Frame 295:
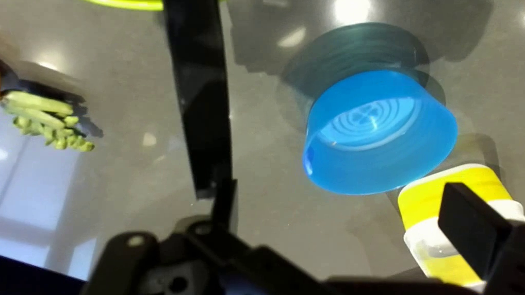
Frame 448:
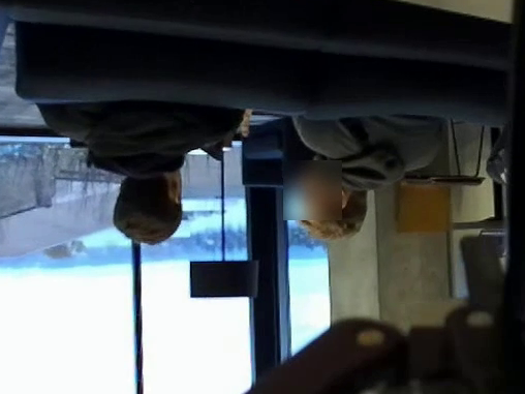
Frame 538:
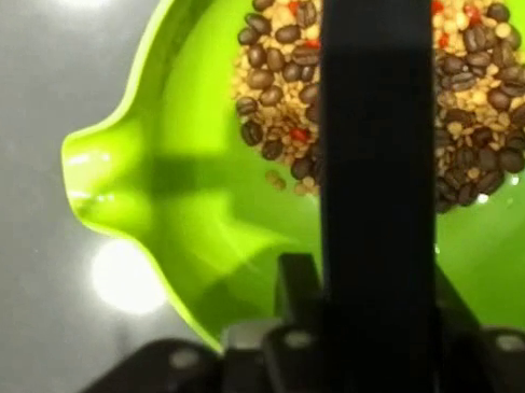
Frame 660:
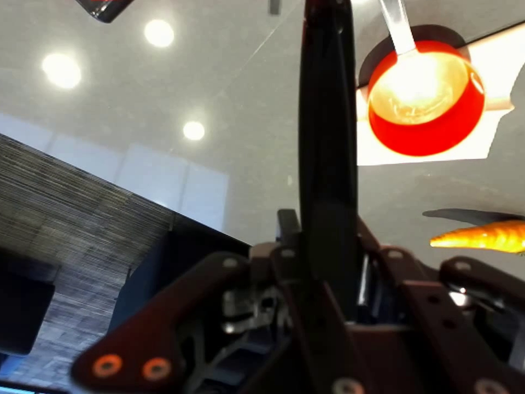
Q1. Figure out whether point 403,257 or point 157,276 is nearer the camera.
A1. Point 403,257 is the nearer one.

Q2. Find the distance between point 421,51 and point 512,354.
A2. ~253 millimeters

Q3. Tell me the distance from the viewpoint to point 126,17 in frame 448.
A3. Close to 1827 millimeters.

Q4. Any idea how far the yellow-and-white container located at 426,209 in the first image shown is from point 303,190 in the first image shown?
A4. 128 millimeters

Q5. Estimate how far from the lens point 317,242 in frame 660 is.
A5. Roughly 137 millimeters.

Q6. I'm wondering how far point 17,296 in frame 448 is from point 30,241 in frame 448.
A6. My estimate is 432 millimeters.

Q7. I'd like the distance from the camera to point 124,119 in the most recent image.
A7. Approximately 422 millimeters.

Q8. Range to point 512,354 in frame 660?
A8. The depth is 106 millimeters.

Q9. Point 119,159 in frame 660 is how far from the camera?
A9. Point 119,159 in frame 660 sits about 473 millimeters away.

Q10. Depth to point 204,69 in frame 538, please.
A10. Maybe 312 millimeters.

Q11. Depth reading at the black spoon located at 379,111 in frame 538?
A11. About 140 millimeters from the camera.

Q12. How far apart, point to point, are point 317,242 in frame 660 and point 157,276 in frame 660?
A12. 1862 millimeters or so.

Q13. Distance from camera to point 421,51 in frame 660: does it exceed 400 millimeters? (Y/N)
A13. N

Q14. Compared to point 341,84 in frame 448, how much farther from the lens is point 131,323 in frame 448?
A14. by 4323 millimeters

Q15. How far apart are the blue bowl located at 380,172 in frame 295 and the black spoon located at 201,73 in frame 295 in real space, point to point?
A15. They're about 257 millimeters apart.

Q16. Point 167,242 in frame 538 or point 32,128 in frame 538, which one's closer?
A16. Point 167,242 in frame 538.

